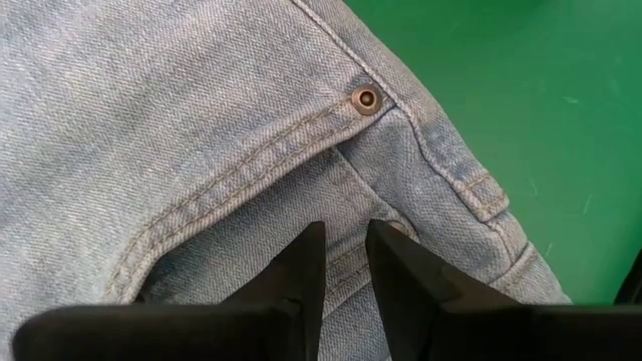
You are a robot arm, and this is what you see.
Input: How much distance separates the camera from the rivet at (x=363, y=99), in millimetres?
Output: 102 millimetres
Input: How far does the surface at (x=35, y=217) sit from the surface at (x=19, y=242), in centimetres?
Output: 0.9 centimetres
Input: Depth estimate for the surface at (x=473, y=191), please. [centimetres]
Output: 10.1 centimetres
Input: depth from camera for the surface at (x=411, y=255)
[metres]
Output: 0.078 metres
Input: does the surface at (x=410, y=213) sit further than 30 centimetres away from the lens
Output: no
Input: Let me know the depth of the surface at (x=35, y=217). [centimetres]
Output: 10.3 centimetres
